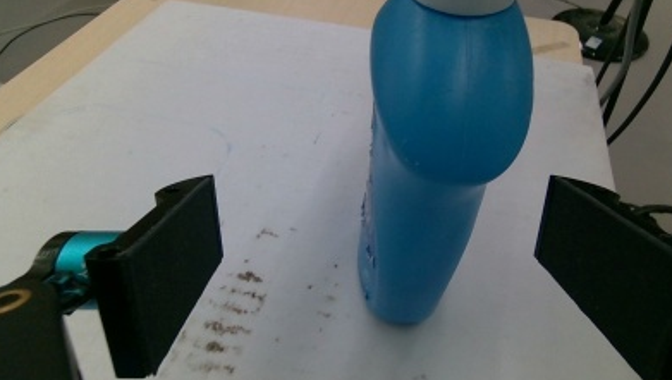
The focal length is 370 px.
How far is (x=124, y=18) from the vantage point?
468mm

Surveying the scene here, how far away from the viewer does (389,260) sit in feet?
0.545

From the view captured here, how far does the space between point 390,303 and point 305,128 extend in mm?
182

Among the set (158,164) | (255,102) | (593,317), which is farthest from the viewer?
(255,102)

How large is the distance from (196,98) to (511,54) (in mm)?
308

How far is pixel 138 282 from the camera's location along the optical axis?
2.71 inches

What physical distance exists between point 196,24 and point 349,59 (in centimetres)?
19.0

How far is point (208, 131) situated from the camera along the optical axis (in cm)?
32.3

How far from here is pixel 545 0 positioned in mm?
1433

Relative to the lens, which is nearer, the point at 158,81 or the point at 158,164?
the point at 158,164

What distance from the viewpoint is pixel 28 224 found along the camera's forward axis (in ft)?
0.878

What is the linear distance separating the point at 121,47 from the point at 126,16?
98 millimetres

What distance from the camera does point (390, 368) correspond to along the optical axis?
0.206 metres

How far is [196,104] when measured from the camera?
345 mm

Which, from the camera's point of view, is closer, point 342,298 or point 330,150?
point 342,298

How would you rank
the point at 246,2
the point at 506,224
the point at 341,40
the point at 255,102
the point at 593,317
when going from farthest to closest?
the point at 246,2 > the point at 341,40 > the point at 255,102 > the point at 506,224 > the point at 593,317

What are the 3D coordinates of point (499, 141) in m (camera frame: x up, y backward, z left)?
(0.014, -0.108, -0.048)

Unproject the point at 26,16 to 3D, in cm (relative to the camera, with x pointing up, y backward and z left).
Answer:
(76.0, -163.5, 135.3)

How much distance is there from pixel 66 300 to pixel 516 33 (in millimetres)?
128

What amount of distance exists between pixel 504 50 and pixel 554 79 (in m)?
0.307

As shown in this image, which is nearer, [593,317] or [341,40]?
[593,317]

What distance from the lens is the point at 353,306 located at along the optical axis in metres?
0.228

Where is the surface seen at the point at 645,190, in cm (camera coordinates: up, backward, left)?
(0.0, -101.4, -86.6)
